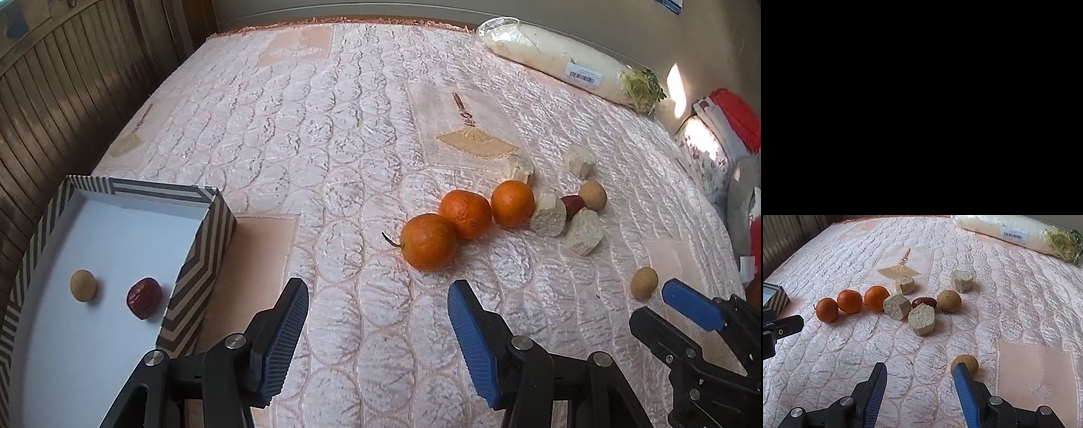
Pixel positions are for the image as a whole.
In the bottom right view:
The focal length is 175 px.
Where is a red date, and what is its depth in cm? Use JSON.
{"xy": [924, 302], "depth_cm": 20.2}
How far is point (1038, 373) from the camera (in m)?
0.142
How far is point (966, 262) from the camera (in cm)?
27.9
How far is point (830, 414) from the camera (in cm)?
6.4
